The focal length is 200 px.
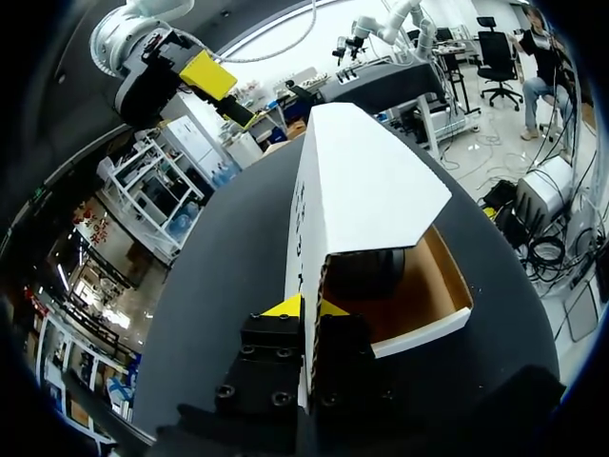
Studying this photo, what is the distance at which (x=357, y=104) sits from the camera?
3.234ft

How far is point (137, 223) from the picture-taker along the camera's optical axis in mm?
2510

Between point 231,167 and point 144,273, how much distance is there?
3416 mm

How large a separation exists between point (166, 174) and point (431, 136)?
13.535 ft

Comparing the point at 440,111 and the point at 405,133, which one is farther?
the point at 405,133

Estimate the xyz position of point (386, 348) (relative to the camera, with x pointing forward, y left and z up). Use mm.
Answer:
(98, -49, -76)

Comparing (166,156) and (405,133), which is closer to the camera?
(405,133)

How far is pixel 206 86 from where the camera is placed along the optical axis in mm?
102

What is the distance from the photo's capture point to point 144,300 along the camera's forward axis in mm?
2756

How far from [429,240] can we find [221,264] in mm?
337

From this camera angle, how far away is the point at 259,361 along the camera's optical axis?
2.44 inches

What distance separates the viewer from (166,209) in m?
2.70

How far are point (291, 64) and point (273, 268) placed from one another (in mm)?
4911

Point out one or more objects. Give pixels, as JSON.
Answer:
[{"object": "raised lid", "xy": [362, 181]}, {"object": "thin white wall", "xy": [306, 286]}, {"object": "phone stand", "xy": [366, 270]}]

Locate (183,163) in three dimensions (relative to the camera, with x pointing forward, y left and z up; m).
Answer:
(3.458, 2.539, 1.247)

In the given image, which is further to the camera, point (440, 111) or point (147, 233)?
point (147, 233)

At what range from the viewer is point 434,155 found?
1280 mm

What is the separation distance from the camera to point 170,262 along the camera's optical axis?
9.658ft
